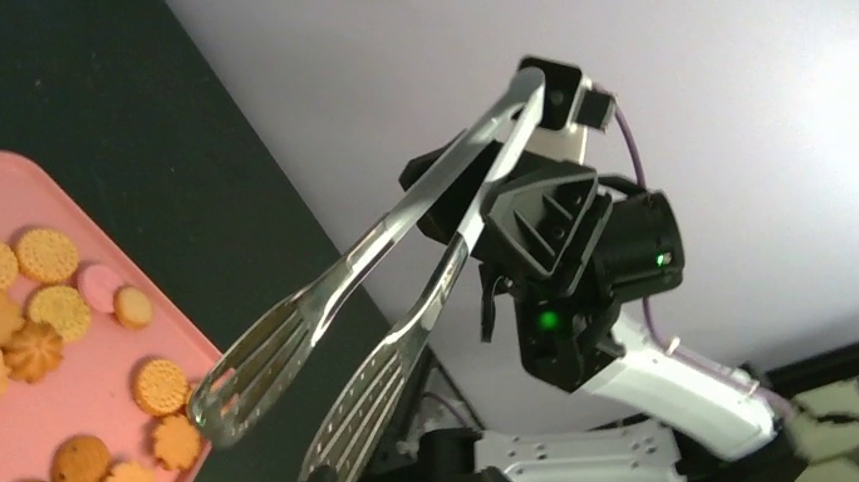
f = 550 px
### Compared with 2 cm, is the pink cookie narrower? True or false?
false

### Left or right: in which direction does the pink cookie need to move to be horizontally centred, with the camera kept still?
right

